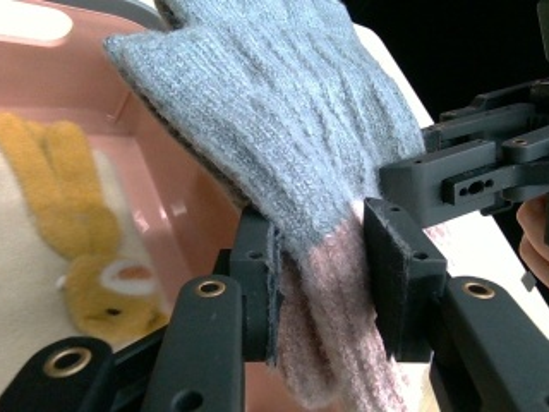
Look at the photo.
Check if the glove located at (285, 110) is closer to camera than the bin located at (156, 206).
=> yes
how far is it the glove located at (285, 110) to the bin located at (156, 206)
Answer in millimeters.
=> Close to 174 millimeters.
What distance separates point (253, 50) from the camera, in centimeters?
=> About 11.4 centimeters.
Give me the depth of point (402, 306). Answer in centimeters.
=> 7.5 centimeters or so.
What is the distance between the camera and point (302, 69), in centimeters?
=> Its depth is about 12.6 centimeters.
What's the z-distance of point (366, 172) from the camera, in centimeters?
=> I'd estimate 11.8 centimeters.
